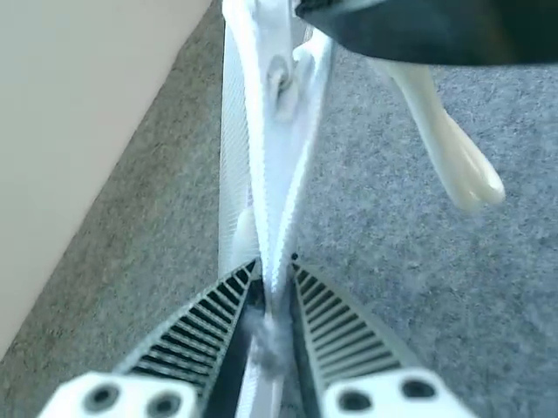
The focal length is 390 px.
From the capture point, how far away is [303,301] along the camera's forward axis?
107 millimetres

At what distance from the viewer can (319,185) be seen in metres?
0.295

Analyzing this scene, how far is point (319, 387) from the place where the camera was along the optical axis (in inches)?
3.04

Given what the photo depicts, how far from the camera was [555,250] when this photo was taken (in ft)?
0.669

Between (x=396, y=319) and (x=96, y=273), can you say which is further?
(x=96, y=273)

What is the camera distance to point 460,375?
20.5 centimetres

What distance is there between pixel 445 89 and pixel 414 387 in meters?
0.254

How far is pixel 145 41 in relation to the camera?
47.1cm

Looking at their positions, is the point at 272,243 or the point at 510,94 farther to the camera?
the point at 510,94

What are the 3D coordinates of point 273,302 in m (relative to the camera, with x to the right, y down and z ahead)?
(-0.002, 0.028, 0.118)

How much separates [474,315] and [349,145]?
143 millimetres

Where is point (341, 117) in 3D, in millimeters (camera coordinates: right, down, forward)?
(49, -73, 310)

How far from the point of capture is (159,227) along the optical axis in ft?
1.196

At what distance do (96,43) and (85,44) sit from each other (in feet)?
0.041

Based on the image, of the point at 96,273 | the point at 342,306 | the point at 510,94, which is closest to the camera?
the point at 342,306

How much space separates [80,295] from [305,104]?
34.9 centimetres

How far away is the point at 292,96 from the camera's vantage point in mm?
119

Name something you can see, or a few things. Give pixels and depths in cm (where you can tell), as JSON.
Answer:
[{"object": "zip slider", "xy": [280, 77], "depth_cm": 11.7}, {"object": "white loop strap", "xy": [452, 165]}, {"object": "pouch", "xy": [241, 157]}]
